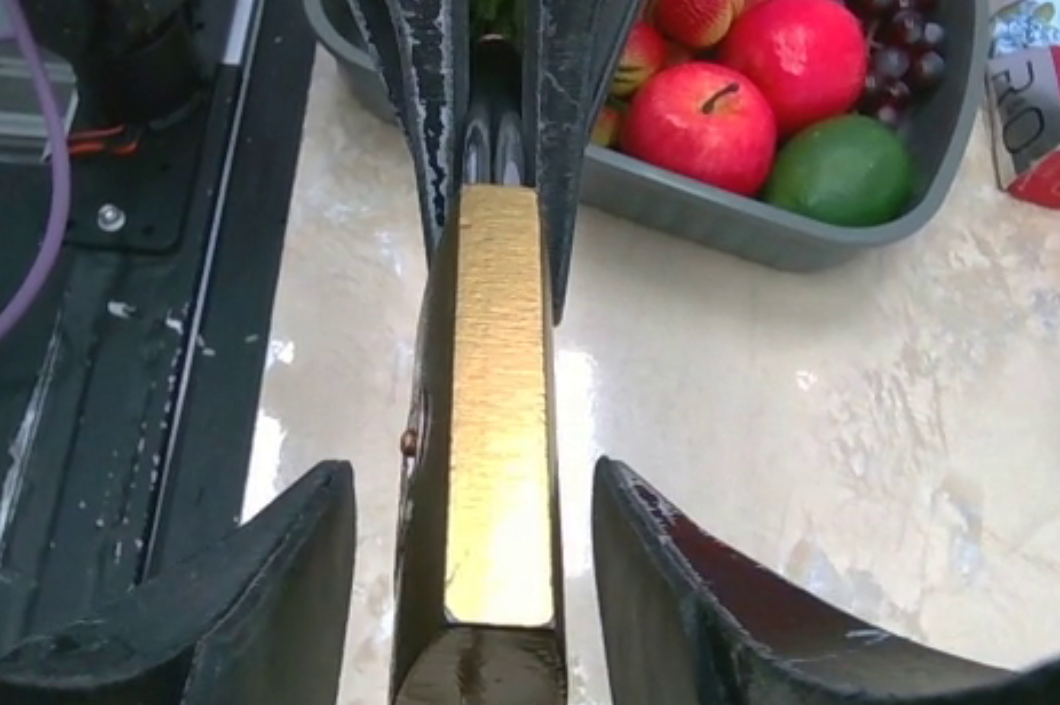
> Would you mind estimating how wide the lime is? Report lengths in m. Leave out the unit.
0.07
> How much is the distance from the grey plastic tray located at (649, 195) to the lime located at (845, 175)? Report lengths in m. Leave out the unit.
0.10
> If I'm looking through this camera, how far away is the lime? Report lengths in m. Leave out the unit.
0.44
